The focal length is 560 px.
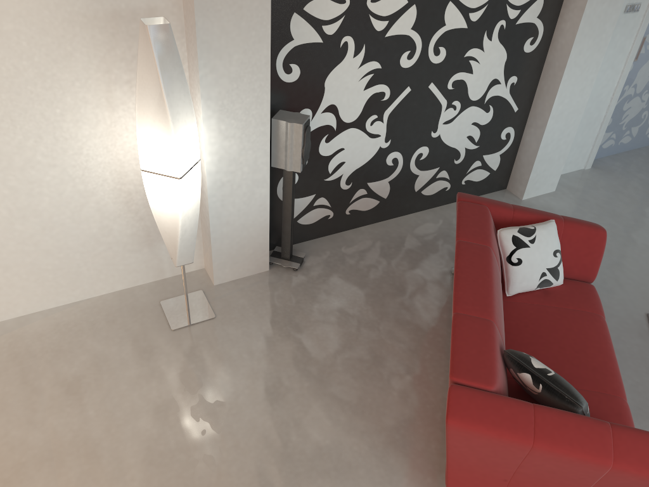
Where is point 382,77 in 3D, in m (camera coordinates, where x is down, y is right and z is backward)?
(-1.10, 0.38, -3.71)

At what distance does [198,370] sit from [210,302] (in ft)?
1.84

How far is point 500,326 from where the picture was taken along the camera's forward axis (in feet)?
8.90

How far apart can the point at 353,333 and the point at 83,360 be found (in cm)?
159

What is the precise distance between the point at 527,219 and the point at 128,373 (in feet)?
8.23

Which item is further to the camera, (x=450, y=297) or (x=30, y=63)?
(x=450, y=297)

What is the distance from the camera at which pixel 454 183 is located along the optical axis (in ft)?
15.3

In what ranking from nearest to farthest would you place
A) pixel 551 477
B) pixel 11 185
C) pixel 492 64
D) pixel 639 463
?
pixel 639 463
pixel 551 477
pixel 11 185
pixel 492 64

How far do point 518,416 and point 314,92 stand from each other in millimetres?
2249

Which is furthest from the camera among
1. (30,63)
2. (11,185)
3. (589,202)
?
(589,202)

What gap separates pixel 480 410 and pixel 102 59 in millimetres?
2431

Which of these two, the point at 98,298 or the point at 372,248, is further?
the point at 372,248

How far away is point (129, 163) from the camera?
127 inches

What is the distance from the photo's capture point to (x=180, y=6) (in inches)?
113

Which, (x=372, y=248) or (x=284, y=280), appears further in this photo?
(x=372, y=248)

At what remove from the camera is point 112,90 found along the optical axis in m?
2.94

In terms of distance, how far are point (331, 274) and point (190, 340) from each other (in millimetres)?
1089

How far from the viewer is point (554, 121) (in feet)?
14.8

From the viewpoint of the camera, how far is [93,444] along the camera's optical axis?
9.16ft

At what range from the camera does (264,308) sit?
3633 millimetres

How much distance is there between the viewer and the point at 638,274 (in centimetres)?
417

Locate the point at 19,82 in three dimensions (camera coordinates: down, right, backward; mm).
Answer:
(-778, -1470, -2713)

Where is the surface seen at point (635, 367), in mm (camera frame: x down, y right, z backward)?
(757, 1899, -3433)
